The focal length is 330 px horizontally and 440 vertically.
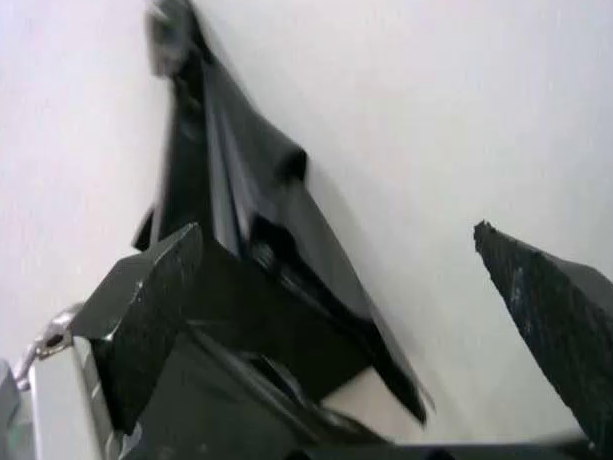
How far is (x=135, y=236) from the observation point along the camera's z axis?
439 mm

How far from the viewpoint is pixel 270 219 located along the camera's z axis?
0.271m

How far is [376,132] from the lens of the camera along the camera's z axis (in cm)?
34.1

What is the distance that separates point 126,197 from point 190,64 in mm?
186

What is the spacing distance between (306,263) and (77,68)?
1.088ft

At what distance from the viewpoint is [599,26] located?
28.0 cm

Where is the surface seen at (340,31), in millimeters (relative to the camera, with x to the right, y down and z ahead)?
(33, -146, 316)

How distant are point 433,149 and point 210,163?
0.226 m

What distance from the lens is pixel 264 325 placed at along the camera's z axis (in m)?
0.402

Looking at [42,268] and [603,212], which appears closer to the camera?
[603,212]

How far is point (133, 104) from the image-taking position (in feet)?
1.242

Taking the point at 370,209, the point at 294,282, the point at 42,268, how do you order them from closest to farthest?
the point at 294,282 < the point at 370,209 < the point at 42,268

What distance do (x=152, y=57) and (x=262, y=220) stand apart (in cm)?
21.1

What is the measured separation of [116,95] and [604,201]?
21.17 inches

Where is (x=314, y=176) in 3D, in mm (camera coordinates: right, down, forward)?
(8, -45, 369)

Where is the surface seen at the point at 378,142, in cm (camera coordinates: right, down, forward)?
(7.6, -6.9, 34.4)

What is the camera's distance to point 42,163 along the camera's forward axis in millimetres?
428

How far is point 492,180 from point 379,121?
0.414 feet

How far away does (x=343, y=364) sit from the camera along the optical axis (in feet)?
1.398

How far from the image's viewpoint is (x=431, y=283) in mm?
385

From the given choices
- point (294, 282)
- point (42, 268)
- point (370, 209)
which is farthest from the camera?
point (42, 268)

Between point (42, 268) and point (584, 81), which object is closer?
point (584, 81)

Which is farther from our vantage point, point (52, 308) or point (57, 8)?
point (52, 308)
